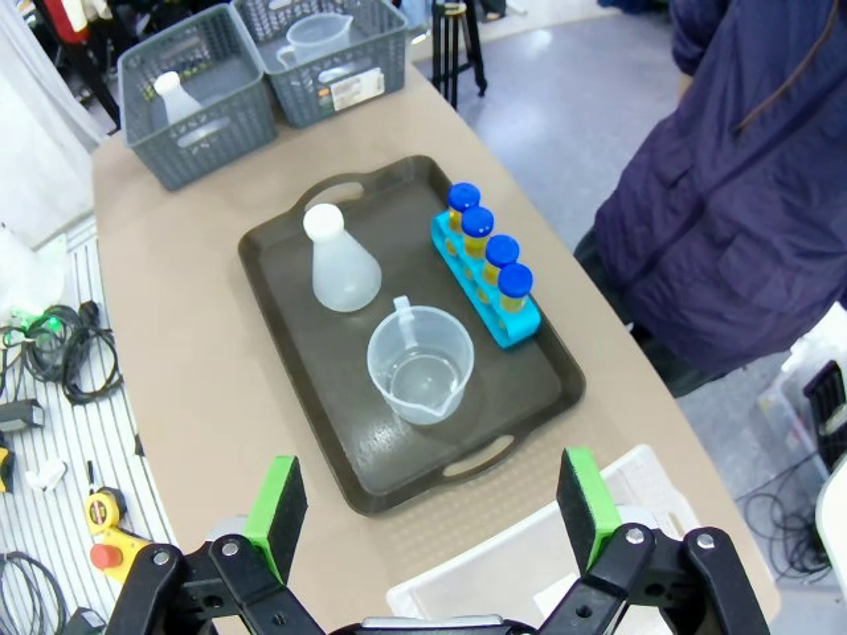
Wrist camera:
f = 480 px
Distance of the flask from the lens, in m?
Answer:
0.496 metres
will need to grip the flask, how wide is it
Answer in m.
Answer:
0.064 metres
